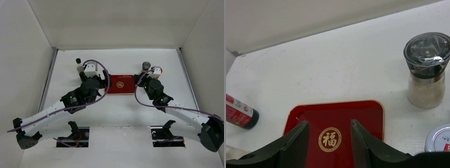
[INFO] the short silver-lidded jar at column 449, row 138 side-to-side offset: 141 mm right
